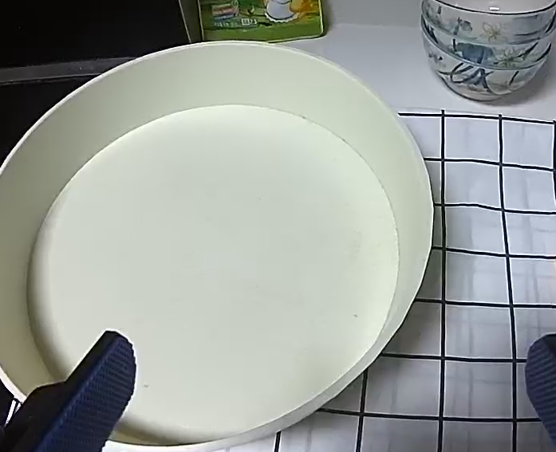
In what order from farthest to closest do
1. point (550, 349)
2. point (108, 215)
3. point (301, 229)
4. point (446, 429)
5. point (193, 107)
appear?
point (193, 107) > point (108, 215) > point (301, 229) > point (446, 429) > point (550, 349)

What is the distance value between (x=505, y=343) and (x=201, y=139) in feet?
0.87

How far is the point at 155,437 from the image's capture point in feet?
0.83

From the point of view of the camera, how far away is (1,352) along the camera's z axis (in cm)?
24.3

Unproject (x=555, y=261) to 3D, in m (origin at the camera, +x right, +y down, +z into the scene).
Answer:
(0.196, 0.027, 0.308)

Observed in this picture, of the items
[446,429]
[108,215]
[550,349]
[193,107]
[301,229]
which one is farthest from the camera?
[193,107]

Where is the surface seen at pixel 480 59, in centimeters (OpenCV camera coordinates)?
(15.6, -13.0, 34.1)

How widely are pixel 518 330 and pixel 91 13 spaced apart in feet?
1.54

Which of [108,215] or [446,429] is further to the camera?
[108,215]

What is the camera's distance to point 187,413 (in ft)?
0.86

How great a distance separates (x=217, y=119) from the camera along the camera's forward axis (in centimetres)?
38.4

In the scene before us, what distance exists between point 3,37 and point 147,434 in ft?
1.53

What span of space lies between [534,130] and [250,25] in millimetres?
290

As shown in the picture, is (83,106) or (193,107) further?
(193,107)

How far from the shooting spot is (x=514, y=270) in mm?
309

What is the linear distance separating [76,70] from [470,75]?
1.337ft

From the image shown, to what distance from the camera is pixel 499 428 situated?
25.4cm

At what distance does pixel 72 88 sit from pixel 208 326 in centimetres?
33.5

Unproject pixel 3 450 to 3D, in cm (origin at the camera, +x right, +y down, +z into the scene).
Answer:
(-4.8, 3.9, 6.9)

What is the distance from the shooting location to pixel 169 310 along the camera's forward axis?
30.0 cm

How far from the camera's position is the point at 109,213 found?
0.35 m

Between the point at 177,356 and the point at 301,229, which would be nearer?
the point at 177,356

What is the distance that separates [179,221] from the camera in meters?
0.34
